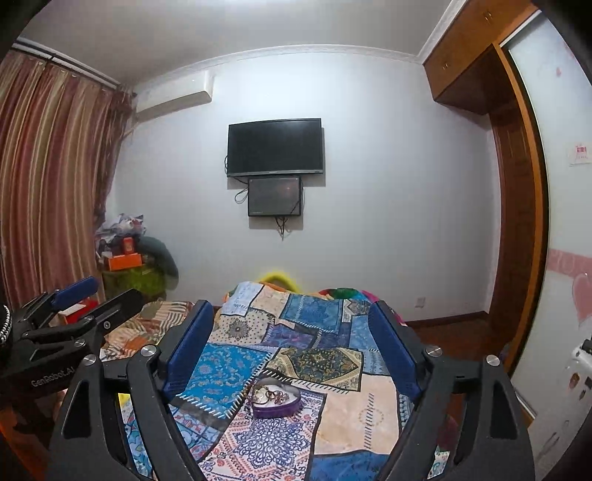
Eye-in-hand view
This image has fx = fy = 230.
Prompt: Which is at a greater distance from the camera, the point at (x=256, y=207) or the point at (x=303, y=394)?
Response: The point at (x=256, y=207)

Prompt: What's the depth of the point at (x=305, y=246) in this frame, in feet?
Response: 5.6 feet

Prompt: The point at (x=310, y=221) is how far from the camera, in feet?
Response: 5.5 feet

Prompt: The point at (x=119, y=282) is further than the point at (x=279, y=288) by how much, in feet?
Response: 1.0 feet

